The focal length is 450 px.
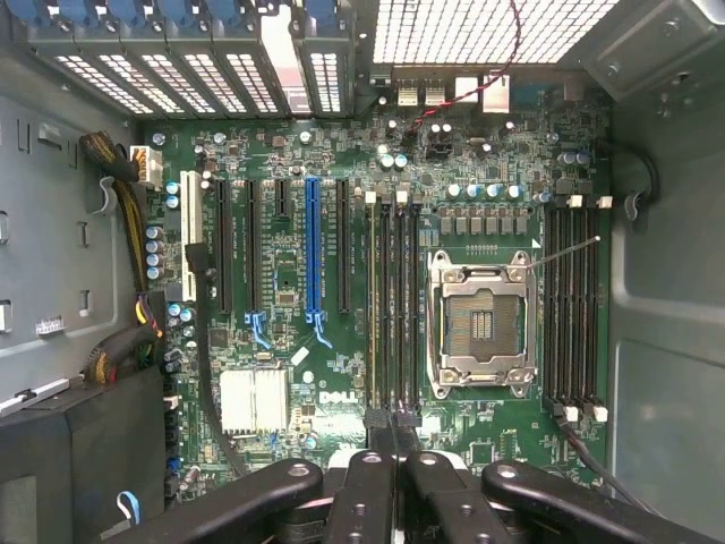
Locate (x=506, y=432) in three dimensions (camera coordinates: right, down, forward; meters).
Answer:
(0.104, 0.110, 0.317)

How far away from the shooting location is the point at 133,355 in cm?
27.0

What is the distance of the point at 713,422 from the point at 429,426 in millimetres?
162

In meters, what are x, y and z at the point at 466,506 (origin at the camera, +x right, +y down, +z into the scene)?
(0.020, 0.044, 0.085)

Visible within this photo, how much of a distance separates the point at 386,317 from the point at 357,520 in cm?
23.1

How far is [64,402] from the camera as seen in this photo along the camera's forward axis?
20.6 cm

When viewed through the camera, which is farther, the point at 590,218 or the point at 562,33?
the point at 590,218

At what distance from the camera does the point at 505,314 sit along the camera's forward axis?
0.311m

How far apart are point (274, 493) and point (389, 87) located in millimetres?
265

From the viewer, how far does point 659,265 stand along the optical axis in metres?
0.272

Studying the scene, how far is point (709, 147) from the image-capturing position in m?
0.230

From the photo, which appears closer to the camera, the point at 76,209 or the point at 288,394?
the point at 76,209

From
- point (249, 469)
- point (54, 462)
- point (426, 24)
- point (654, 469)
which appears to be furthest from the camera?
point (249, 469)

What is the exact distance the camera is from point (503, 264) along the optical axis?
0.309m

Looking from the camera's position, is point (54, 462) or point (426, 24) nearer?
point (54, 462)

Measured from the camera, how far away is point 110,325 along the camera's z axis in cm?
27.6

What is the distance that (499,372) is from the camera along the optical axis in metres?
0.311

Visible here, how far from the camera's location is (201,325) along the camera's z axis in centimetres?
30.0

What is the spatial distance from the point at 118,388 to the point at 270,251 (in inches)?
4.94

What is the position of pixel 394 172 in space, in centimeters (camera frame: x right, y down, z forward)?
(2.3, -7.2, 30.9)

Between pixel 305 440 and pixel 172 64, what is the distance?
24.6cm

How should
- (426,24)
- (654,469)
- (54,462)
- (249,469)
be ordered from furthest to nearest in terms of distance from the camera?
(249,469) > (654,469) > (426,24) > (54,462)

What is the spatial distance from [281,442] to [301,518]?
0.233m
